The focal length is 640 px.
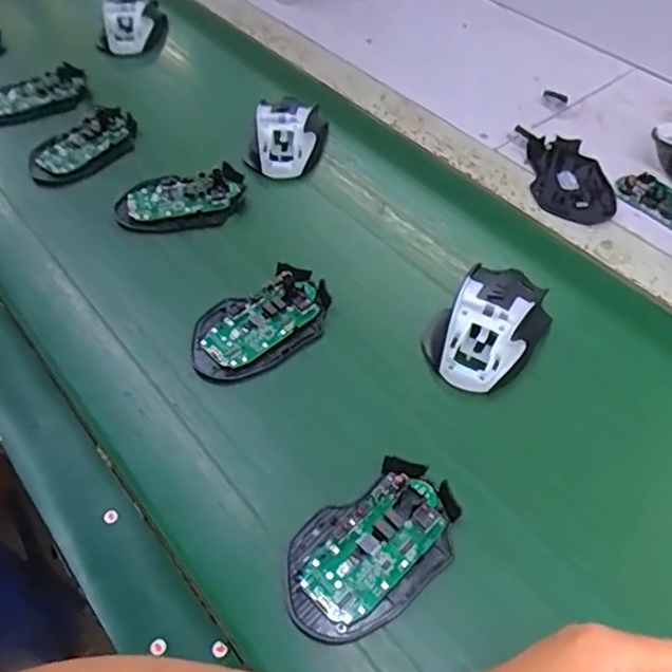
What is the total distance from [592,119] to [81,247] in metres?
0.579

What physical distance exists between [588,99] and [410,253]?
1.083 ft

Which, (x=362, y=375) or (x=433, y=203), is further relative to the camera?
(x=433, y=203)

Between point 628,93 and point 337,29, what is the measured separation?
348mm

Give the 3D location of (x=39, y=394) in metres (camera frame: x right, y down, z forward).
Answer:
(-0.217, 0.043, 0.468)

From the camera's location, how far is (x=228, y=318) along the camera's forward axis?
49.0cm

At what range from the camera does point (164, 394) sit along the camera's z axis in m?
0.461

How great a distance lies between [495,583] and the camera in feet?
1.239

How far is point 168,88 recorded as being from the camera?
808 mm

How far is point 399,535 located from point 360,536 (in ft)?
0.077

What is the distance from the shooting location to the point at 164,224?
561 millimetres

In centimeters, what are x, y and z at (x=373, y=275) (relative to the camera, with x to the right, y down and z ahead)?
(3.1, -5.0, 52.9)

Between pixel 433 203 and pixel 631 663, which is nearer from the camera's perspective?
pixel 631 663

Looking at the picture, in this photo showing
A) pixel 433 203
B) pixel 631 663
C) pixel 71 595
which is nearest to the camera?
pixel 631 663

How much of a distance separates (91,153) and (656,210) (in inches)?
21.28

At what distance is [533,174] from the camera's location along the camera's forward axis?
615 millimetres

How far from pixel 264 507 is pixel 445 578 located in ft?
0.386

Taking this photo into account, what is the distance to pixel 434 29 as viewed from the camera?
2.671ft

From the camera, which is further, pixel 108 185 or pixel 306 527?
pixel 108 185

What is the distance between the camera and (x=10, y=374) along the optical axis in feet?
1.522

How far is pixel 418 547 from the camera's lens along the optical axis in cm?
38.1

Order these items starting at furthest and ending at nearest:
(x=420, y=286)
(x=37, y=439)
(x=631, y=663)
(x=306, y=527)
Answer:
(x=420, y=286)
(x=37, y=439)
(x=306, y=527)
(x=631, y=663)

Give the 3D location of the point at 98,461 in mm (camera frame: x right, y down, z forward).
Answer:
(-158, 83, 426)
